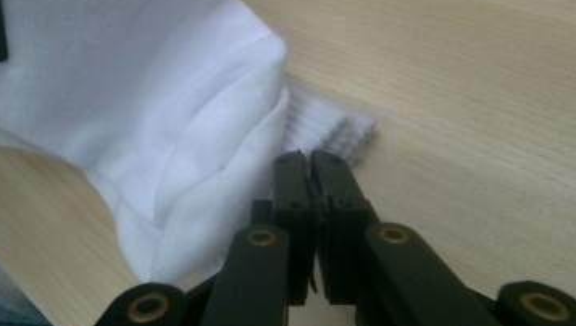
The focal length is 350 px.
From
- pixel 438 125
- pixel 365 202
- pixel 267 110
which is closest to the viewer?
pixel 365 202

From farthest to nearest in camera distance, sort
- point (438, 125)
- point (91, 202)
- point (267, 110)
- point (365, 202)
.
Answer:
point (91, 202), point (438, 125), point (267, 110), point (365, 202)

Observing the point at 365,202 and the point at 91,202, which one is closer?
the point at 365,202

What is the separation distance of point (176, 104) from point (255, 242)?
56mm

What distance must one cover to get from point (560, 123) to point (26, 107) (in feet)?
0.54

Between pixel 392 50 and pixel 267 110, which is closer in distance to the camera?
pixel 267 110

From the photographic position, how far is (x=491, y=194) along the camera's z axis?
0.363 feet

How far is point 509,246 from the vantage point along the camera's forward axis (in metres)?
0.11

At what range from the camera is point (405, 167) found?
119 mm

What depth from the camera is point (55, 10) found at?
9.3cm

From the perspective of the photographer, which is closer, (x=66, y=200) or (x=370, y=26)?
(x=370, y=26)

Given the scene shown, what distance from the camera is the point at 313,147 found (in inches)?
3.95

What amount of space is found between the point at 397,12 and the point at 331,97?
0.04 m

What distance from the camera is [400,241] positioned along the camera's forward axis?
2.68 inches

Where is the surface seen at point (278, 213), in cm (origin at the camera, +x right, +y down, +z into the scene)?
(-0.2, 1.1, 7.6)

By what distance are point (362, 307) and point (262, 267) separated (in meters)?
0.03

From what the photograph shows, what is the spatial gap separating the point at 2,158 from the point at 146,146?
121mm

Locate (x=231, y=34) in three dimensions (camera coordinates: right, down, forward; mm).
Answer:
(-17, -37, 101)

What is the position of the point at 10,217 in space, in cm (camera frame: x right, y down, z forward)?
(-13.8, 2.7, 16.7)

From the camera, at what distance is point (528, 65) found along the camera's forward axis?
0.11 meters

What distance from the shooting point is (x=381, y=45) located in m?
0.13

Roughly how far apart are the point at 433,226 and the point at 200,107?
0.266 ft

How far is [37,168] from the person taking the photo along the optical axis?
0.548 ft
